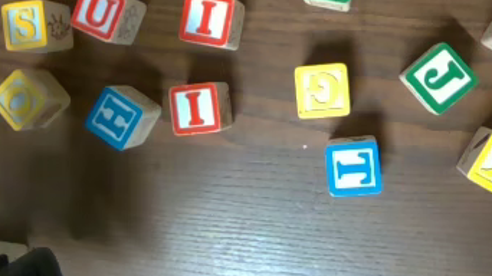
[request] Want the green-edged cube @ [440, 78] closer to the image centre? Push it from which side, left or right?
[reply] right
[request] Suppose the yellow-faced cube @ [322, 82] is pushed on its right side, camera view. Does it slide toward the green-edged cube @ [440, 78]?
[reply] no
